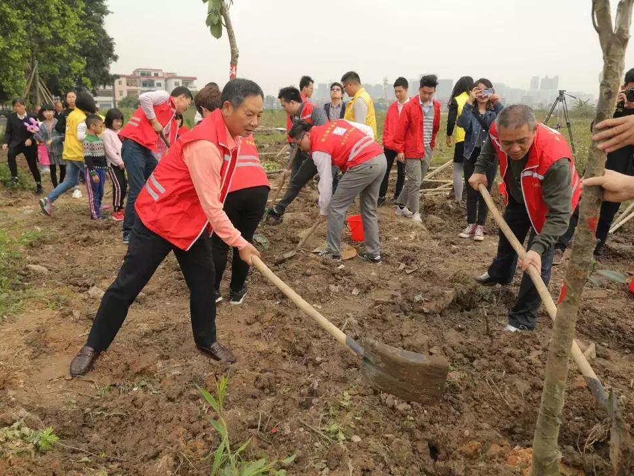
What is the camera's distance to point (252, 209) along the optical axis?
11.3ft

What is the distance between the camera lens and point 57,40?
64.2 feet

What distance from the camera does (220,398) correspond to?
7.16 feet

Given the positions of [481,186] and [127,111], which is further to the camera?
[127,111]

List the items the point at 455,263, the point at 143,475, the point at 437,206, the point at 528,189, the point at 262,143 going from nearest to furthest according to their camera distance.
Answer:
the point at 143,475 → the point at 528,189 → the point at 455,263 → the point at 437,206 → the point at 262,143

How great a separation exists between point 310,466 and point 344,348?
3.40 ft

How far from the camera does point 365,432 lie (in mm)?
2271

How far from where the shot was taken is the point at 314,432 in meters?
2.25

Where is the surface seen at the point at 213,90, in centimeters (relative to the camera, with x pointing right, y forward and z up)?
(-94, 401, 134)

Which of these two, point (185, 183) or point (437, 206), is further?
point (437, 206)

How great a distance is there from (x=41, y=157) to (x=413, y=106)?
276 inches

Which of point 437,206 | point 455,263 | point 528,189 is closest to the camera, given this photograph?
point 528,189

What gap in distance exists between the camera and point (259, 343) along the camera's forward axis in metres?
3.16

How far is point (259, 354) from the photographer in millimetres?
3005

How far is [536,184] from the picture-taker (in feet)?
9.75

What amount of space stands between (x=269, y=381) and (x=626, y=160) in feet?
13.7

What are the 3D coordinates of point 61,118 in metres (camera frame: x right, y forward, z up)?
(-4.10, 7.09, 1.92)

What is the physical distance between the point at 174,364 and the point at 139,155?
2.65 m

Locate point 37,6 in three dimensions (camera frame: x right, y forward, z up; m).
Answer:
(-10.99, 17.32, 9.07)

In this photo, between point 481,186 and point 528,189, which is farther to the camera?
point 481,186

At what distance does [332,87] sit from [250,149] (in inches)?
149

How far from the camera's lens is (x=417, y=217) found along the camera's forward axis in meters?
6.04

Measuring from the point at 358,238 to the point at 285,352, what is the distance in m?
2.49
